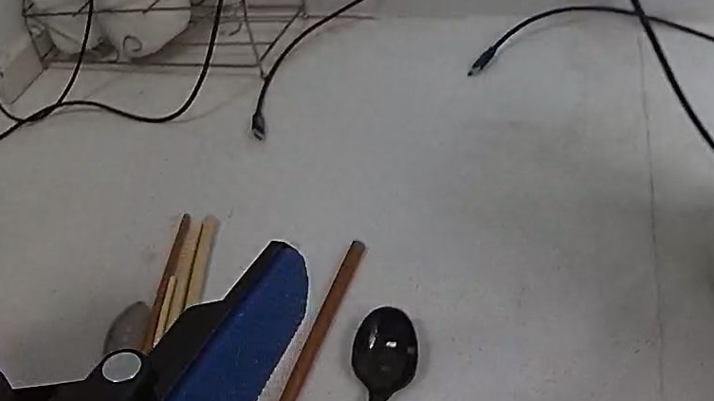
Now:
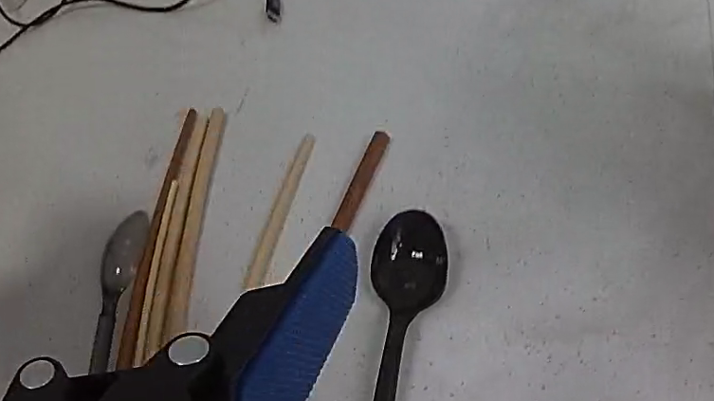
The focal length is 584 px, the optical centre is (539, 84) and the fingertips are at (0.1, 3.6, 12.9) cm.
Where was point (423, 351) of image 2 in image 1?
out of view
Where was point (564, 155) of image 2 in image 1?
[518, 260]
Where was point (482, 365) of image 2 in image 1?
out of view
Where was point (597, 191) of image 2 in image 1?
[548, 290]
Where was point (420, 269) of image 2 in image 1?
[394, 356]
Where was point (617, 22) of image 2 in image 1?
[566, 142]
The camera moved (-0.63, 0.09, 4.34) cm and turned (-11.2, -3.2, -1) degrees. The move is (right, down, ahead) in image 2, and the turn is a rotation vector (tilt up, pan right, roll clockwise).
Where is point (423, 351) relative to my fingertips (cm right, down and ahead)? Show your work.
Same point in image 1: out of view, so can't triangulate
Estimated depth: about 20.5 cm
Right of the camera: about -4.5 cm
Down from the camera: about 10.3 cm
From the fingertips = (right, down, depth) - fingertips = (-4.5, 10.3, 20.5) - (0.1, 3.6, 12.9) = (-4.6, 6.7, 7.6) cm
Between the fingers? no
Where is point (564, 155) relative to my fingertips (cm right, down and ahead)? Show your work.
Same point in image 1: (518, 260)
Lens distortion: small
Without the rotation = (518, 260) rotated by (11.2, 3.2, 1) degrees = (549, 141)
Shift in x = 549 - 564 = -15 px
Pixels from centre = 549 - 539 = 10 px
Depth = (focal length * move right - pixels from centre * move ahead) / shift = (584 * (-0.63) - 10 * 4.34) / (-15) = (-367.92 - 43.4) / (-15) = -411.32 / (-15) = 27.4 cm
Right of the camera = (x - centre x) * depth / focal length = (564 - 539) * 27.4 / 584 = 1.2 cm
Down from the camera = (y - centre y) * depth / focal length = (155 - 84) * 27.4 / 584 = 3.3 cm
From the fingertips = (right, down, depth) - fingertips = (1.2, 3.3, 27.4) - (0.1, 3.6, 12.9) = (1.1, -0.3, 14.5) cm
Between the fingers? no
